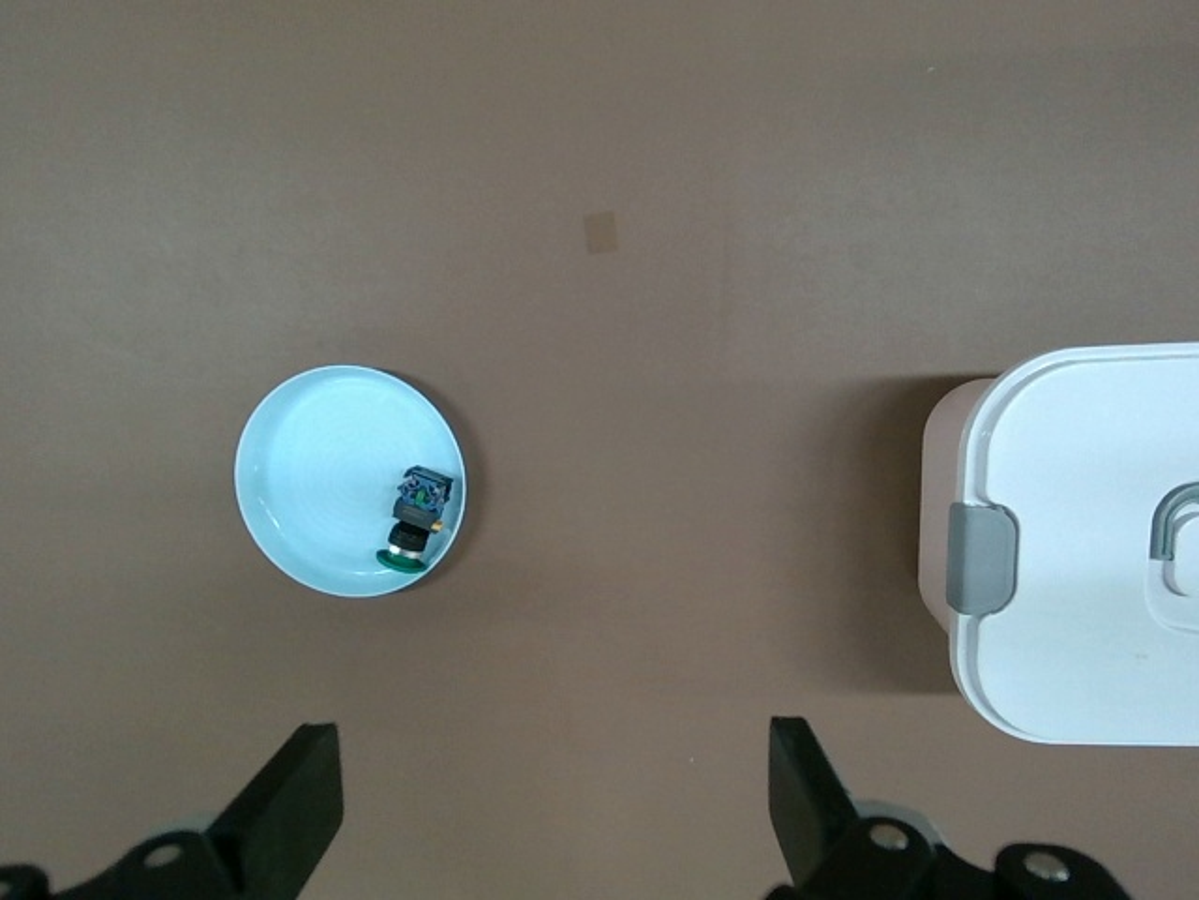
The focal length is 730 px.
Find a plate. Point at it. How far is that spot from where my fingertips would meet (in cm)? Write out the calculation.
Where the fingertips would meet: pixel (559, 732), depth ≈ 16.4 cm
Plate: pixel (308, 469), depth ≈ 58.6 cm
Forward = object depth − fingertip depth = 58.6 − 16.4 = 42.2 cm
Right of the fingertips ≈ -23.0 cm
Down from the fingertips ≈ -5.3 cm
Distance = √(forward² + right² + down²) = √(42.2² + (-23.0)² + (-5.3)²) = 48.4 cm
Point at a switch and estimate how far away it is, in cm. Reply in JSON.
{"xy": [418, 516], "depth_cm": 55.6}
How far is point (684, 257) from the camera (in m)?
0.549
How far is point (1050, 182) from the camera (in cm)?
52.8
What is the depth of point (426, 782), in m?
0.622
